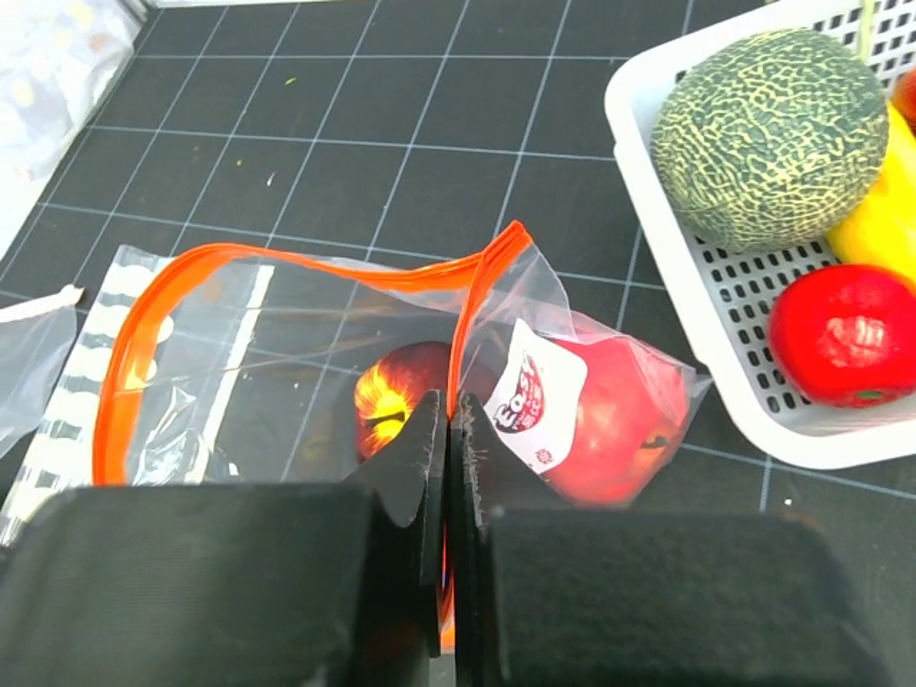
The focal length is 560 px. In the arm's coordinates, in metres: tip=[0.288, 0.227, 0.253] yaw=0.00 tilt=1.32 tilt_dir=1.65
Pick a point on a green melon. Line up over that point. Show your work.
Green melon: pixel (770, 132)
Where the gripper would land: (559, 522)
Gap right in the picture ≈ 0.130 m
Gap up in the picture ≈ 0.160 m
Picture right, in the arm's axes = (cos(yaw), sin(yaw)) = (cos(0.00), sin(0.00)) = (1.000, 0.000)
Picture up, in the arm's axes = (-sin(yaw), cos(yaw)) = (0.000, 1.000)
Move = gap right * picture right + gap up * picture up = 0.130 * (1.000, 0.000) + 0.160 * (0.000, 1.000) = (0.130, 0.160) m
Target = tip + move = (0.288, 0.227) + (0.130, 0.160) = (0.418, 0.387) m
Length of the move = sqrt(0.130^2 + 0.160^2) = 0.206 m
Already lined up (within 0.02 m)? 0.206 >= 0.02, so no
